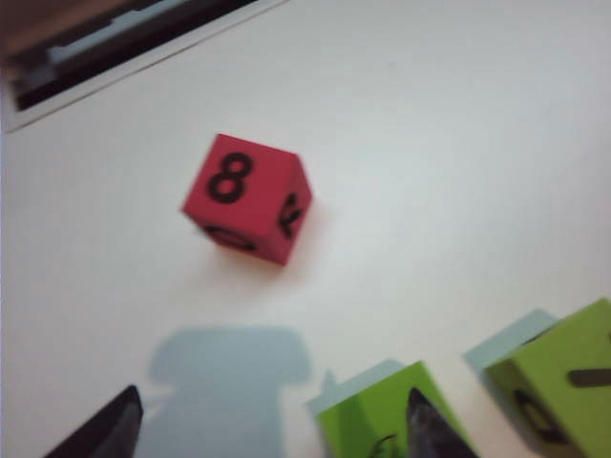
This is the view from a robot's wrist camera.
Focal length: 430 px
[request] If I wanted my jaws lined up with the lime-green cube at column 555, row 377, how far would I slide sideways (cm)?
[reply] 10.5 centimeters to the right.
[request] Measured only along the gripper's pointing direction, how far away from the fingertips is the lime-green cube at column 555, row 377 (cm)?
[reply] Roughly 6.0 centimeters.
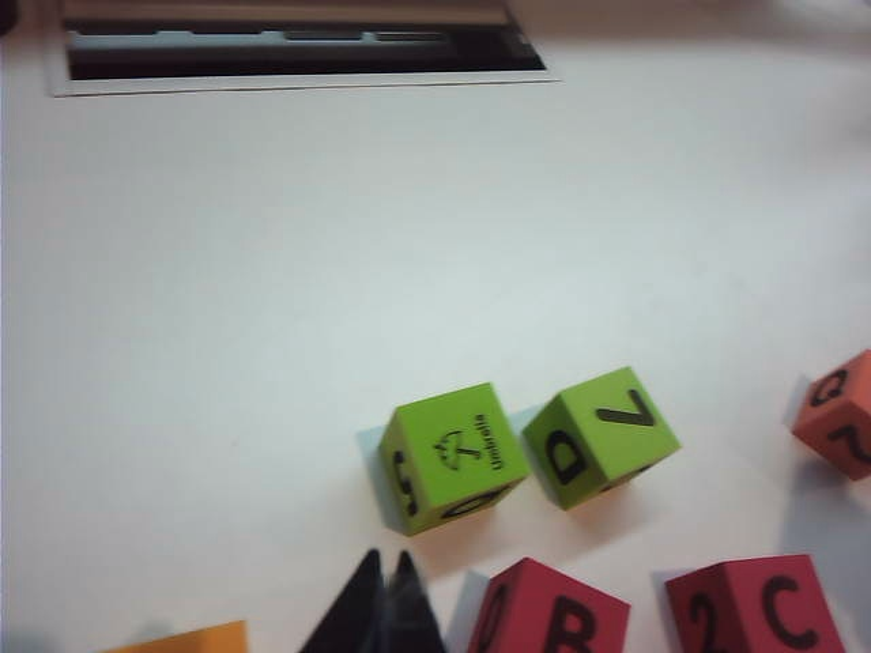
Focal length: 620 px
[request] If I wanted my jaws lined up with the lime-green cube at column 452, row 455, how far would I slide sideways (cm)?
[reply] 1.0 centimeters to the right.
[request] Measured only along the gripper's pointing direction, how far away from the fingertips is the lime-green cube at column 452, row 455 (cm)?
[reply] Roughly 15.6 centimeters.
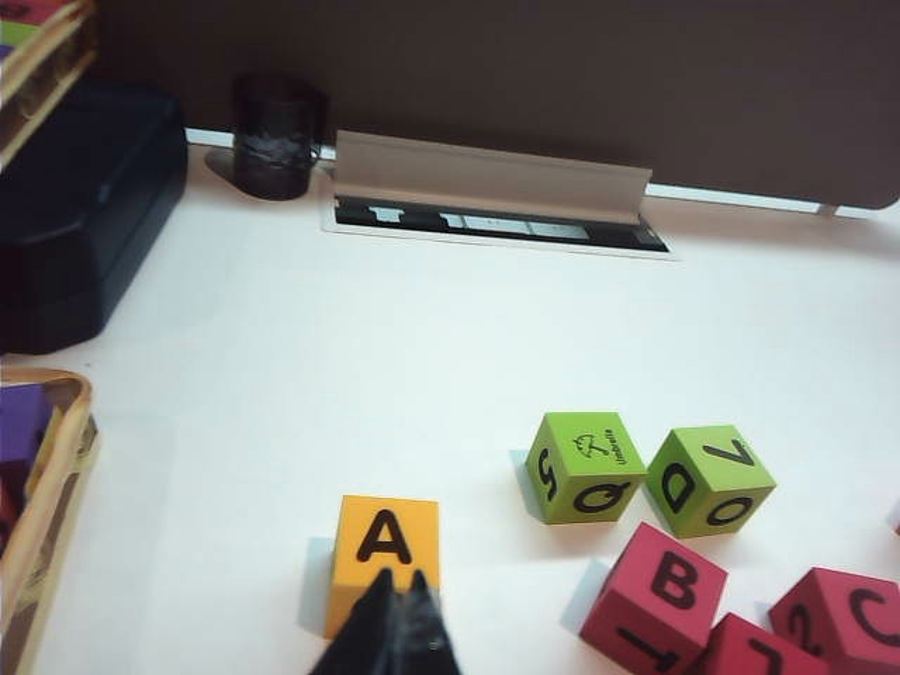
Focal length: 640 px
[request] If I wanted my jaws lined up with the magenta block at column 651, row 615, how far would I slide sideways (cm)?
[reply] 10.0 centimeters to the right.
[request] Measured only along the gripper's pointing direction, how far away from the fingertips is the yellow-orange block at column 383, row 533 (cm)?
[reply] Roughly 16.4 centimeters.
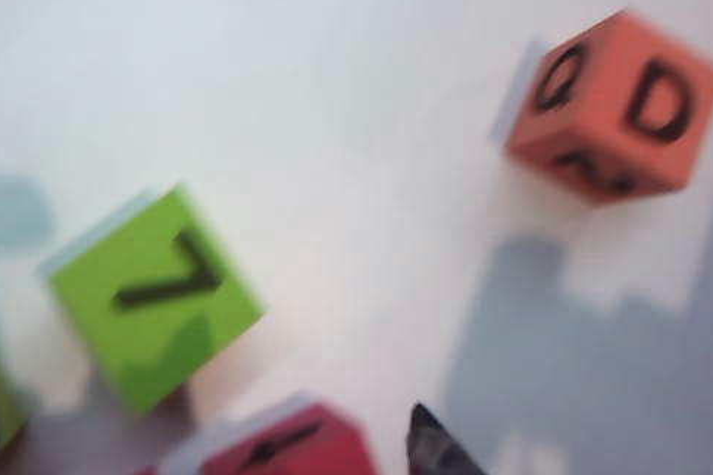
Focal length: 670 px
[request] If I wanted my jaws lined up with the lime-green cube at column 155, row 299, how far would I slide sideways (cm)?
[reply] 2.5 centimeters to the left.
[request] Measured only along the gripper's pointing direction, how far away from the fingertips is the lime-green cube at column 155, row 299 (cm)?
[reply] Roughly 9.5 centimeters.
